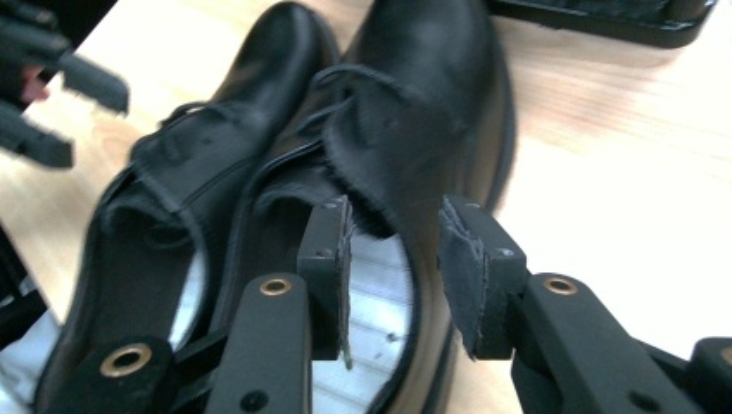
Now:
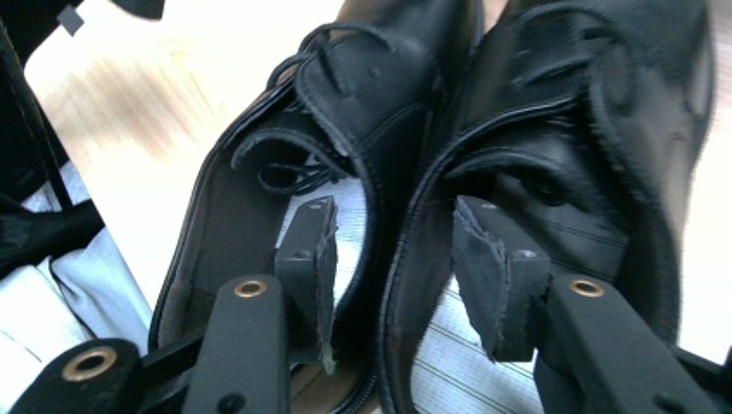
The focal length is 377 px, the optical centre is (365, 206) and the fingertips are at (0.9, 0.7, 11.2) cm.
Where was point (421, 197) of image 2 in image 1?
[239, 234]
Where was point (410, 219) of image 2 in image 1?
[231, 253]
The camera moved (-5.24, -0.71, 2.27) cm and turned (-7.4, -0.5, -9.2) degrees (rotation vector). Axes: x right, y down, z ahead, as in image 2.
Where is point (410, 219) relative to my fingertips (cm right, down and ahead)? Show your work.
In image 1: (231, 253)
Lens distortion: small
Corrected for the turn = (231, 253) rotated by (7.4, 0.5, 9.2) degrees = (233, 183)
Disparity in x = 233 - 410 = -177 px
Pixels from centre = 233 - 365 = -132 px
Depth = (focal length * move right - pixels from centre * move ahead) / disparity = (377 * (-5.24) - (-132) * 2.27) / (-177) = (-1975.48 - (-299.64)) / (-177) = -1675.84 / (-177) = 9.5 cm
Right of the camera = (x - centre x) * depth / focal length = (410 - 365) * 9.5 / 377 = 1.1 cm
Down from the camera = (y - centre y) * depth / focal length = (219 - 206) * 9.5 / 377 = 0.3 cm
Offset = (right, down, depth) - fingertips = (1.1, 0.3, 9.5) - (0.9, 0.7, 11.2) = (0.2, -0.4, -1.7) cm
Would the fingertips close on that exact spot? yes
